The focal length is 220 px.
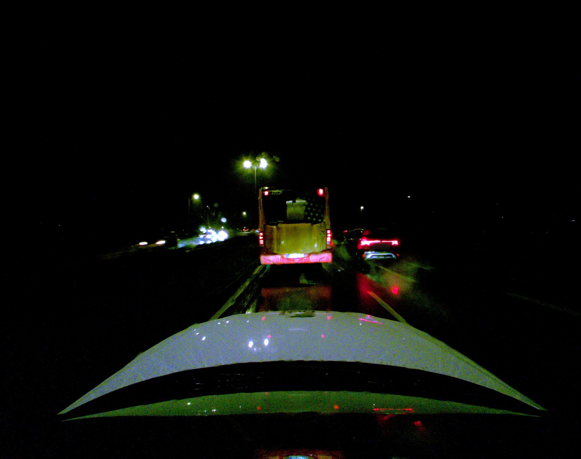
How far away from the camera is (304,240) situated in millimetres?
7246

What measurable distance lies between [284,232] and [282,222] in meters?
0.34

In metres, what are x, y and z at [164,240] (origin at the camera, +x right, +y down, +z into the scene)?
(-11.36, 1.03, 19.01)

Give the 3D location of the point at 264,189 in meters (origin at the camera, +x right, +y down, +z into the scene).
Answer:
(-1.00, -1.28, 7.28)

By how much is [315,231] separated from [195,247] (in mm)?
5290

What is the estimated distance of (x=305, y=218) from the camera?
7277mm

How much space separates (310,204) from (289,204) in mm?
677

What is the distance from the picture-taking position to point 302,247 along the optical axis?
23.8 ft

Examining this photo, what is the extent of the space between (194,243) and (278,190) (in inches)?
210

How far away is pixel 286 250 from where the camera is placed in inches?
285

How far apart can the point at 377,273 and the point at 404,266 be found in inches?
91.6

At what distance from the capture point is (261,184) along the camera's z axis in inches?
287

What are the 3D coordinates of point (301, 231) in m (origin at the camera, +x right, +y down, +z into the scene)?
(0.24, 0.10, 7.28)

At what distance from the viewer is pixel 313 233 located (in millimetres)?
7275

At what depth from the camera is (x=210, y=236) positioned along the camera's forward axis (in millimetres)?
37884

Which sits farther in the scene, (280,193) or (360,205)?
(360,205)

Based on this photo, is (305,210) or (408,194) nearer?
(305,210)

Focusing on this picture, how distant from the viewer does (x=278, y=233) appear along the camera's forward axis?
7.26 m

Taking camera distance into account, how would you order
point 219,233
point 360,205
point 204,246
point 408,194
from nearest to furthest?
1. point 204,246
2. point 360,205
3. point 408,194
4. point 219,233

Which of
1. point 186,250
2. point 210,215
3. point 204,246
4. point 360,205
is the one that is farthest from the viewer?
point 210,215

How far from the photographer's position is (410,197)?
3038cm

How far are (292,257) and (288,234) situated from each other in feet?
2.47
